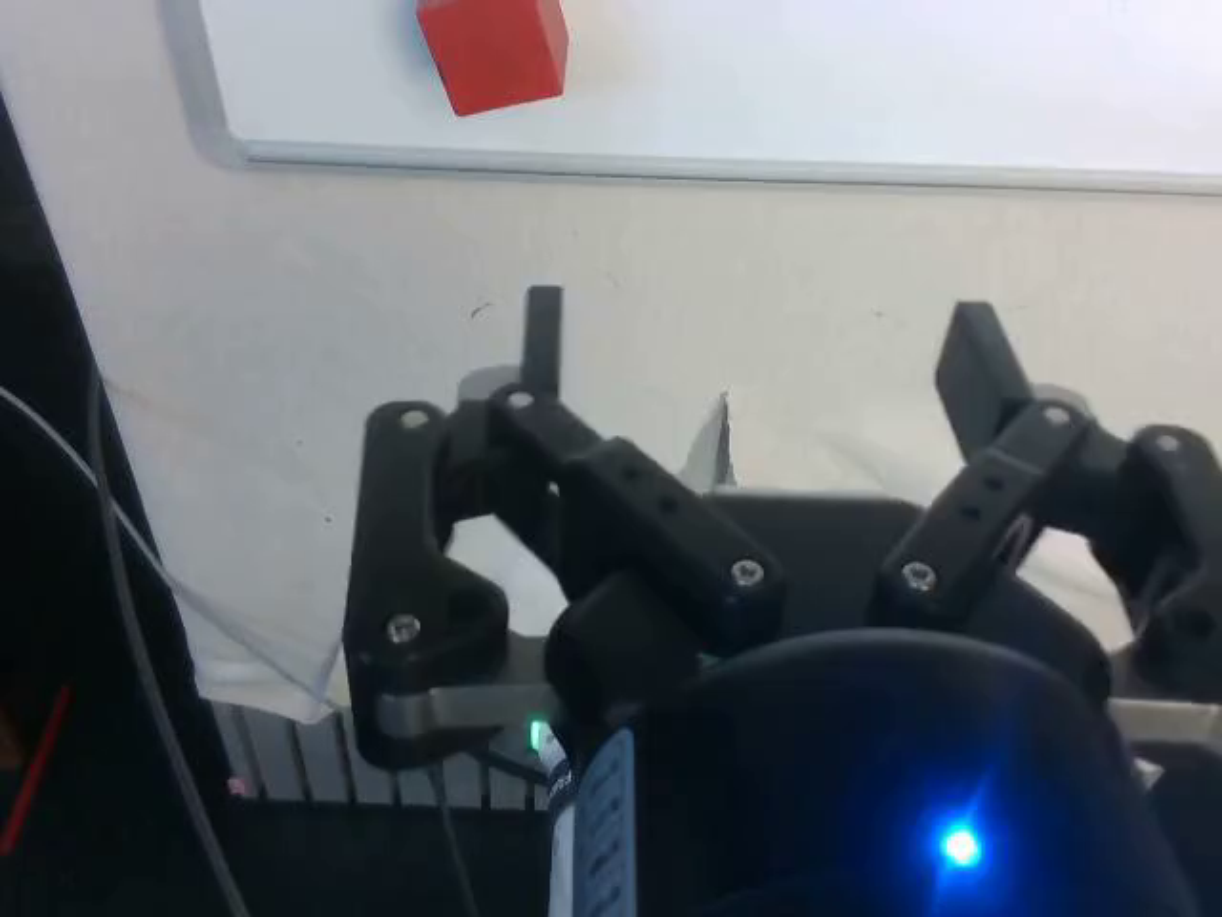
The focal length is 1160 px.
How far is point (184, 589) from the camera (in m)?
0.836
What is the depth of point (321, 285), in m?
0.647
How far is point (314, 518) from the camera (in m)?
0.784
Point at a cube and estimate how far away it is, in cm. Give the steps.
Position in the image: (493, 50)
Opposite edges: (432, 58), (566, 58)
Span in the image = 566 - 432 = 134 px
Physical span ≈ 5.7 cm
Distance from the camera = focal length · physical span / span in the image = 1160 · 5.7 / 134 = 49.3 cm
